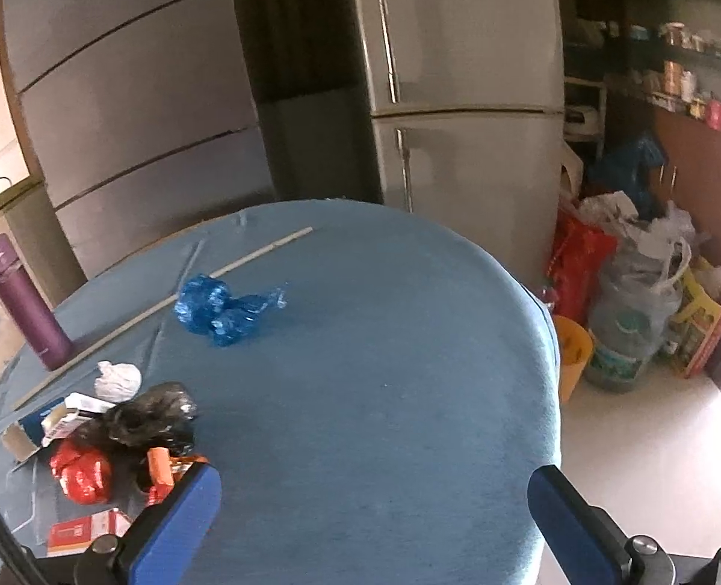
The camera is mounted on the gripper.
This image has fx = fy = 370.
The depth of the surface at [311, 210] exceeds that of the surface at [159, 359] by 0.288m.
In this image, the depth of the surface at [614, 358] is roughly 0.923m.
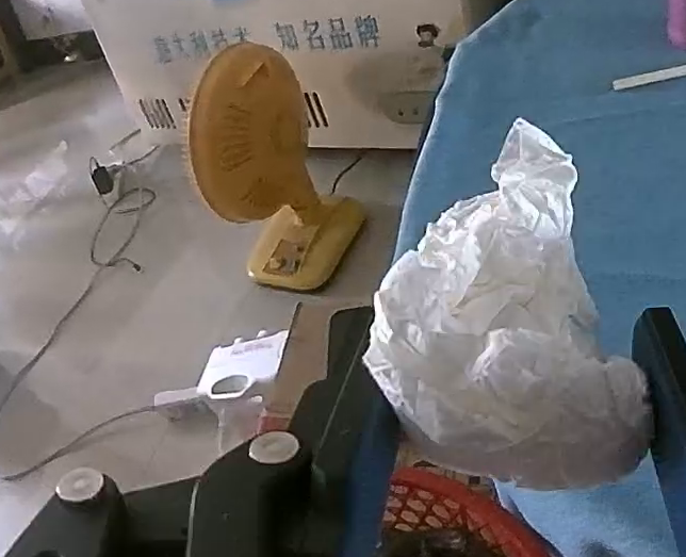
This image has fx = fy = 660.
The depth of the surface at [572, 118] exceeds that of the surface at [361, 365] by 0.365m.
In this image, the depth of the surface at [393, 132] is roughly 1.408m.
